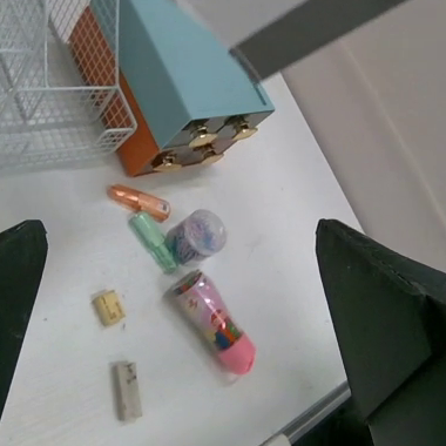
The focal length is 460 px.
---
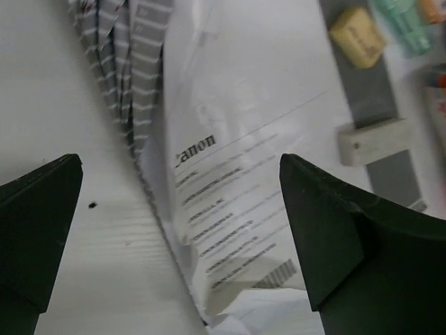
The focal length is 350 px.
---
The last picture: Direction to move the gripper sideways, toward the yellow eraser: right.
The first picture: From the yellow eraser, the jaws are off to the right as seen in the photo.
